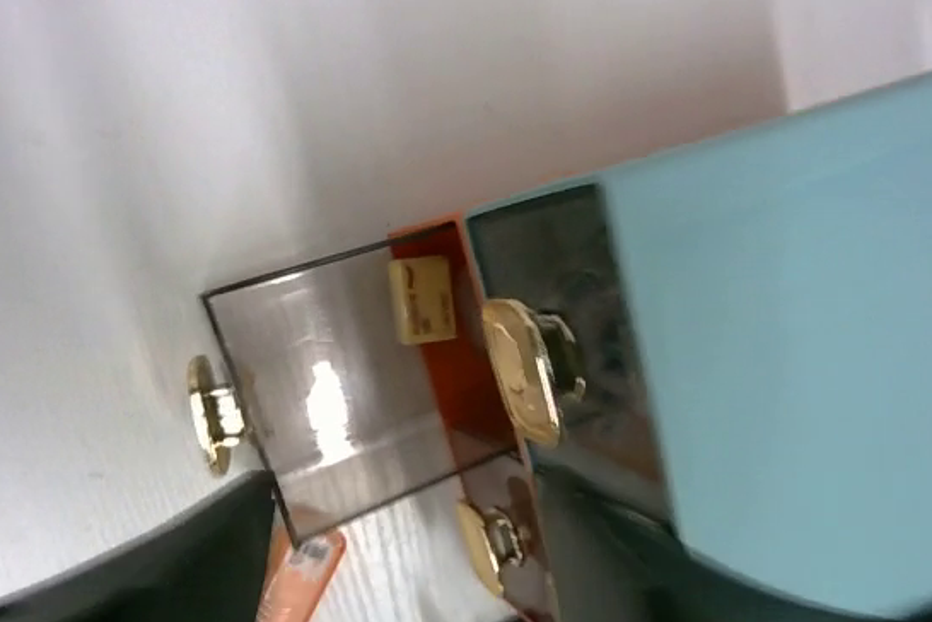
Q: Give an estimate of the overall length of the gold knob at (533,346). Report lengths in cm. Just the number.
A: 3.5
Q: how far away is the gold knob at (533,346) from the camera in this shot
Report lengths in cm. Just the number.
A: 16.3
